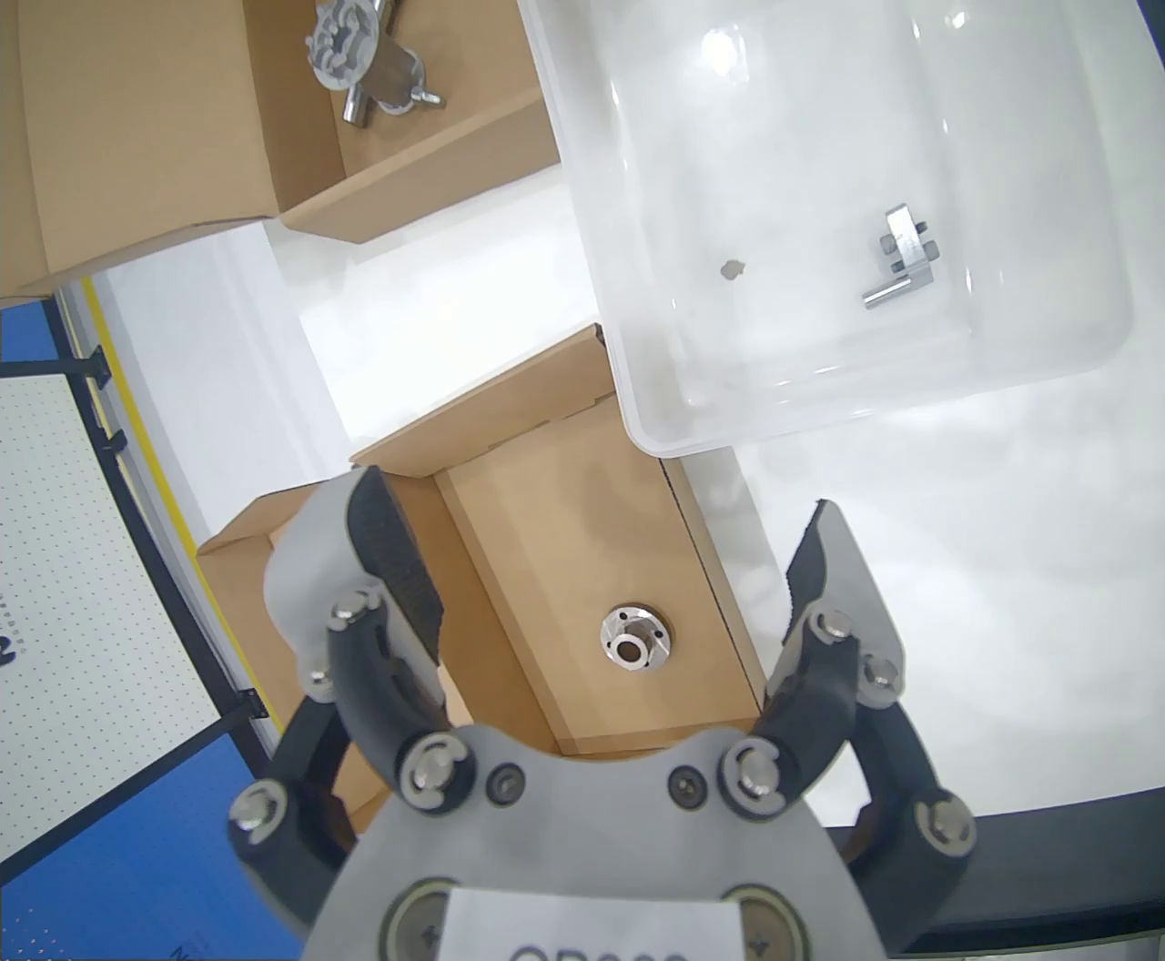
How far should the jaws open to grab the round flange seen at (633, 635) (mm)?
Roughly 54 mm.

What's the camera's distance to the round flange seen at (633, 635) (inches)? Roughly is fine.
Close to 12 in.

